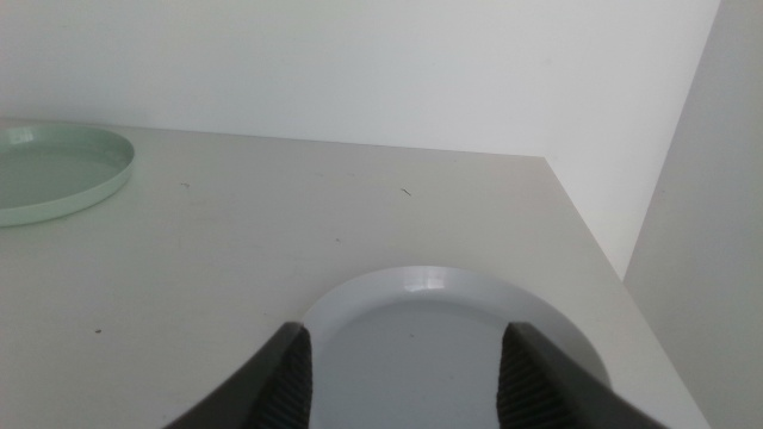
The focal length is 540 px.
Operator: Ignoring left-right and up-down, how far ahead of the fingers along the approach axis is the shallow round white plastic bowl at [407, 327]? Answer in centimeters. Leave out the unit.
Robot: 21.2
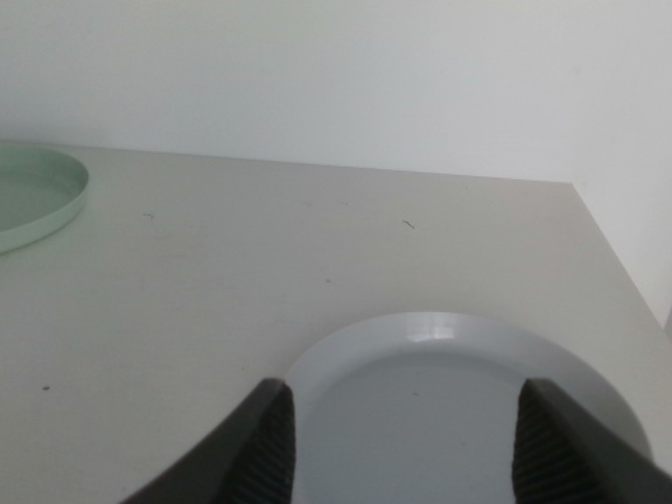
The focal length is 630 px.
Operator: Ignoring left-right and up-down, how far ahead of the fingers along the approach axis is the shallow round white plastic bowl at [406, 384]? Answer in centimeters. Leave out the unit.
Robot: 21.0
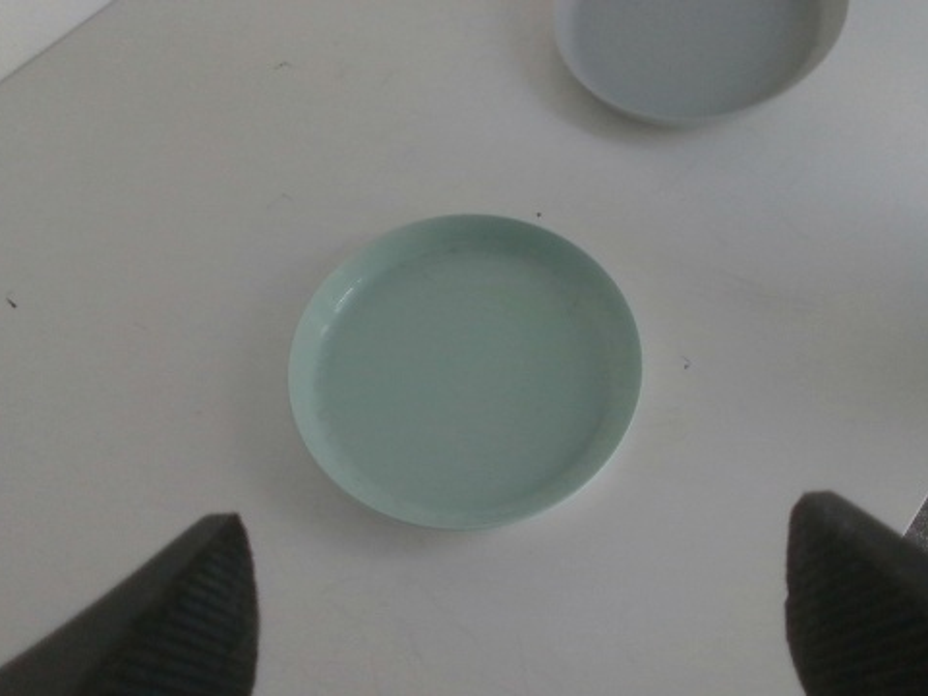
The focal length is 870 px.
Operator: Ignoring left-right and up-down, how far ahead of the fingers along the approach axis is the green bowl at [466, 356]? Answer in centimeters. Leave out the unit.
Robot: 35.4
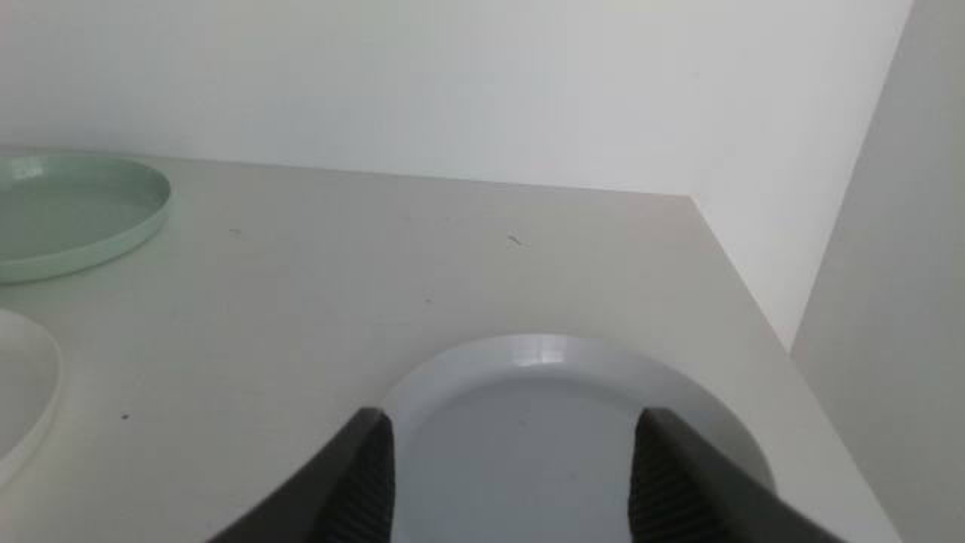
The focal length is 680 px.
Operator: Ignoring left-right and up-down, how far ahead of the fingers along the approach axis is the shallow round white plastic bowl at [514, 412]? Answer in centimeters. Leave out the unit.
Robot: 21.1
